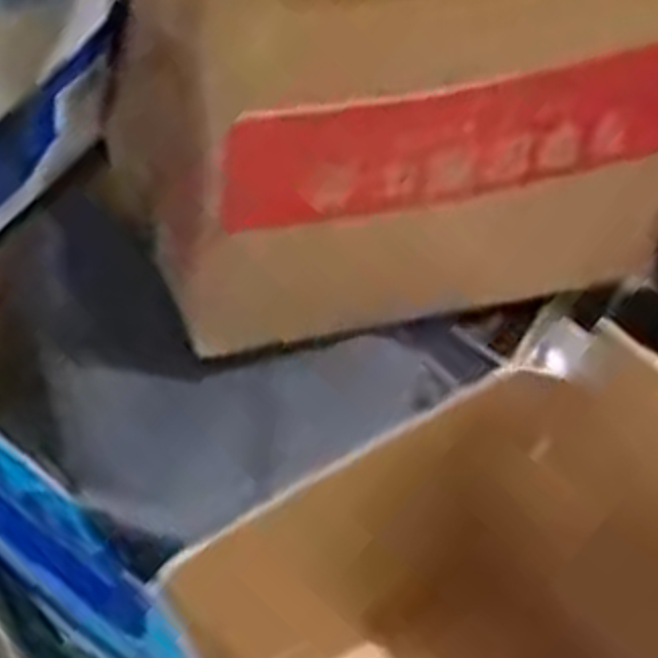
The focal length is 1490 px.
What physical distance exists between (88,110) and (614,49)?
464 millimetres

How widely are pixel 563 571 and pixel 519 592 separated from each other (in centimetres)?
3.9

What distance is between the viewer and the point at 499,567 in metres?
1.216

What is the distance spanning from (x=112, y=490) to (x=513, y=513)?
31.9 cm

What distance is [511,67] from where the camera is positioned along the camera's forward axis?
1.171 metres

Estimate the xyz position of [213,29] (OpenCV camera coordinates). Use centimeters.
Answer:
(-9.2, -24.1, 118.3)

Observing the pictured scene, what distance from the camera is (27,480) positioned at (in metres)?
1.228

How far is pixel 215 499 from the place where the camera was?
123.6 cm

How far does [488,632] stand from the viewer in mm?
1224

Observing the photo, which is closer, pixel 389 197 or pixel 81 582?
pixel 389 197

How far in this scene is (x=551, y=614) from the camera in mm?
1212

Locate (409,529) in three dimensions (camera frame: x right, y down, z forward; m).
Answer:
(0.063, 0.157, 1.211)

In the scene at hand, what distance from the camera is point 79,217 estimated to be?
1257 mm

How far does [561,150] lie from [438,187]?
10.7 centimetres

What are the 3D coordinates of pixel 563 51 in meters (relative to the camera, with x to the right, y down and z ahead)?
(0.180, -0.213, 1.153)

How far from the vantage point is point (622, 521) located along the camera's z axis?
116.7 centimetres

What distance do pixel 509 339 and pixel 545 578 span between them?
0.204 meters

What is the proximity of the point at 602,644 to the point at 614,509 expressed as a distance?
11.4cm

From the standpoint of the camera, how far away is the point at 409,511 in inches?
47.51
